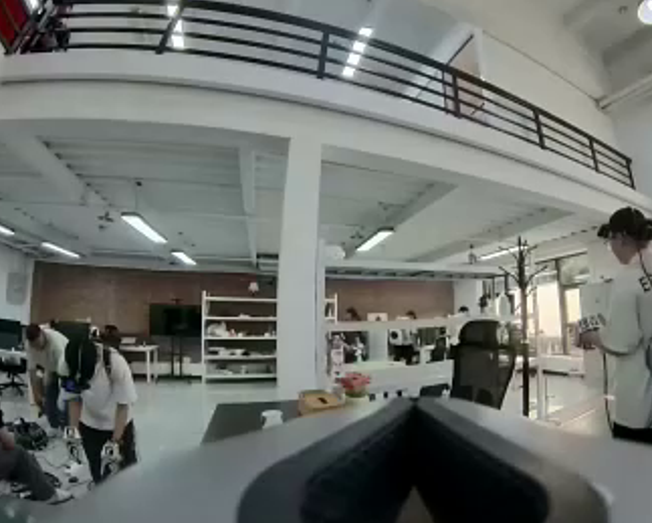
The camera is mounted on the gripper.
Q: Which one's further back, pixel column 350, row 162 or pixel column 443, row 223?
A: Pixel column 443, row 223
Q: Compute the depth difference, pixel column 634, row 67 minus pixel column 330, row 85.
A: 0.99 metres
Q: What depth does the camera see pixel column 586, row 152 at?
A: 3.07 metres
Q: Say the depth of pixel column 465, row 93.
A: 2.57 metres
Q: Estimate the distance from the camera to pixel column 505, row 130.
A: 2.65 metres
